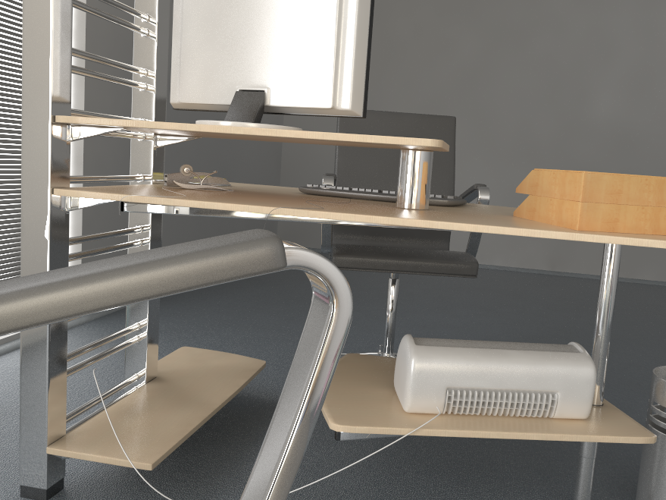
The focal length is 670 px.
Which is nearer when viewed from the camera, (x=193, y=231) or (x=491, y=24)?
(x=193, y=231)

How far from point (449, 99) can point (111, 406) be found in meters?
4.49

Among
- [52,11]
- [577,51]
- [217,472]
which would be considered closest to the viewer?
[52,11]

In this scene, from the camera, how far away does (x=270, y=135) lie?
1362 millimetres

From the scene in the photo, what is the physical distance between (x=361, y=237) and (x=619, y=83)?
3.74m

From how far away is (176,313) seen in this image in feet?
11.4

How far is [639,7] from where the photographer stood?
531 centimetres

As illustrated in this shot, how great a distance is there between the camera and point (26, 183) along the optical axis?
1501 mm

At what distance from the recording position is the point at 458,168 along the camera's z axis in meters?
5.76

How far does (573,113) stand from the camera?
551 centimetres

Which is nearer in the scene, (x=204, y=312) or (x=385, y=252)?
(x=385, y=252)

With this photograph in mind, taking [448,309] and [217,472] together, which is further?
[448,309]

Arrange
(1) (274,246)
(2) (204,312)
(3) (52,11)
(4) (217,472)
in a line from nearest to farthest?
(1) (274,246)
(3) (52,11)
(4) (217,472)
(2) (204,312)

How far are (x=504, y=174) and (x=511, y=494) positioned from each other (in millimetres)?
4250

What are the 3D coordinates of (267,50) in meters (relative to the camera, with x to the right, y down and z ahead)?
(-0.15, -0.45, 1.53)

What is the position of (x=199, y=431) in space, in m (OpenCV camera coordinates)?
(-0.40, 0.55, 2.04)

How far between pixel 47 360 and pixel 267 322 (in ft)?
6.25

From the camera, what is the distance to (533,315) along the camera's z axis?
3994mm

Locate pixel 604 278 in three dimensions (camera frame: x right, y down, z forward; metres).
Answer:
(0.65, 0.07, 1.61)

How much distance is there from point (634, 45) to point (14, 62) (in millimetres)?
4630

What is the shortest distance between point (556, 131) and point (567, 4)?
1017 mm

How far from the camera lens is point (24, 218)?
1.51m

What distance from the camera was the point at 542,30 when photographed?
5.49 m
